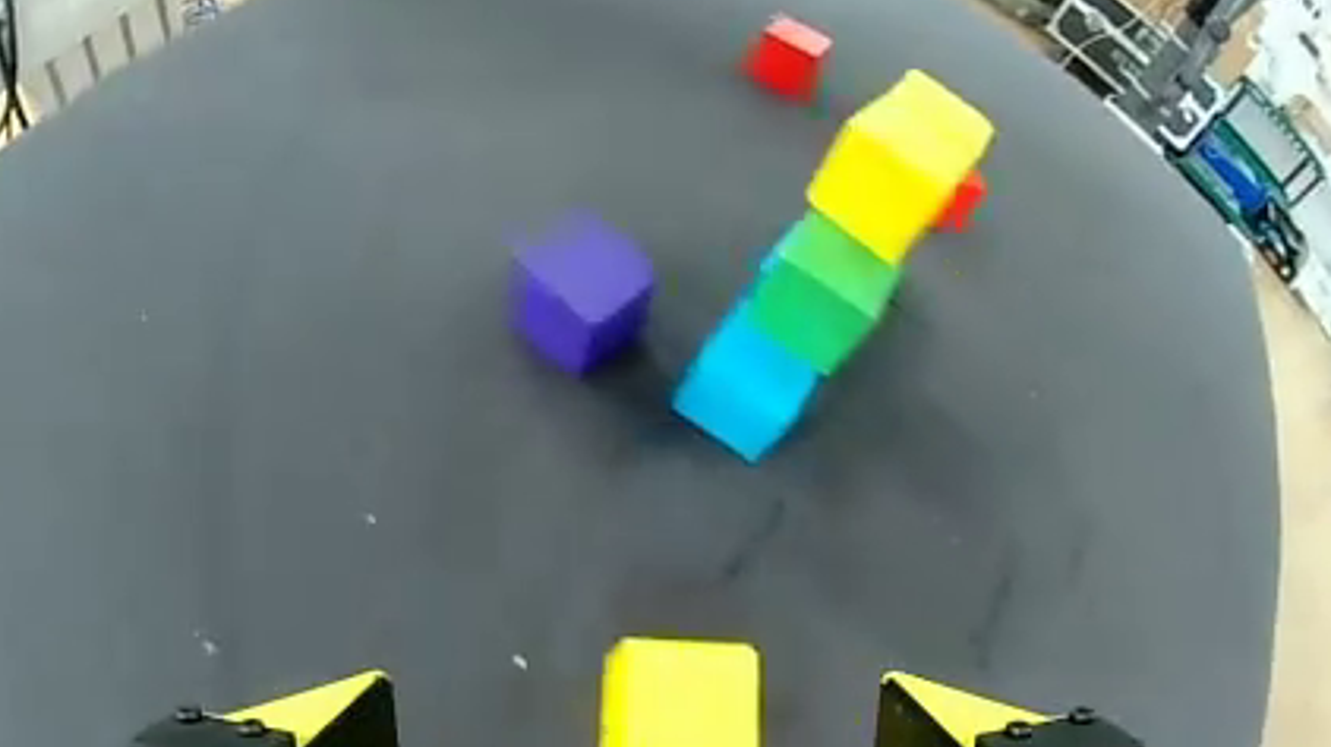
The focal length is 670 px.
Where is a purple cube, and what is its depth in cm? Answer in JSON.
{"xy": [581, 291], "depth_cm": 17.7}
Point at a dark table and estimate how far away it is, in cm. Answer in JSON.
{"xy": [168, 411], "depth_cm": 16.1}
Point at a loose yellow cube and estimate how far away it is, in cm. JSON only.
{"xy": [676, 704], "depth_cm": 13.6}
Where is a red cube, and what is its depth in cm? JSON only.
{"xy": [793, 48], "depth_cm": 28.2}
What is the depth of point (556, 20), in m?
0.291
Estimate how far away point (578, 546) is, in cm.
17.8
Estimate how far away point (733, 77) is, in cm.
30.0
